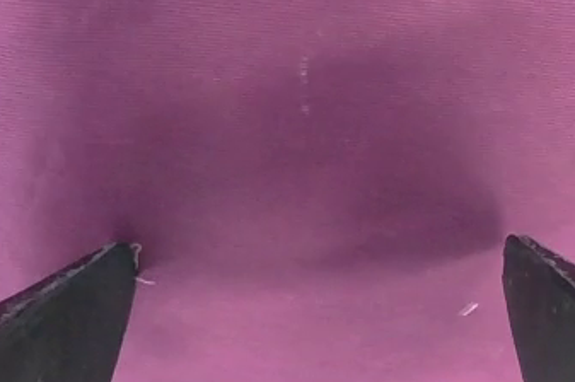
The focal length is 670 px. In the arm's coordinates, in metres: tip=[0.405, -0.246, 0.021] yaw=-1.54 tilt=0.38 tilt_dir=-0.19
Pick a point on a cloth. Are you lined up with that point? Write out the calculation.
Cloth: at (311, 9)
Where the gripper would land: (316, 237)
Offset right in the picture: about -0.001 m
Offset up in the picture: about 0.053 m
Picture right, in the arm's axes = (cos(yaw), sin(yaw)) = (cos(-1.54), sin(-1.54)) = (0.031, -1.000)
Picture up, in the arm's axes = (-sin(yaw), cos(yaw)) = (1.000, 0.031)
Move = offset right * picture right + offset up * picture up = -0.001 * (0.031, -1.000) + 0.053 * (1.000, 0.031) = (0.053, 0.003) m
Goal = tip + move = (0.405, -0.246) + (0.053, 0.003) = (0.458, -0.243) m
Length of the move = sqrt(0.053^2 + 0.003^2) = 0.053 m
Lined up (within 0.02 m)? 0.053 >= 0.02, so no
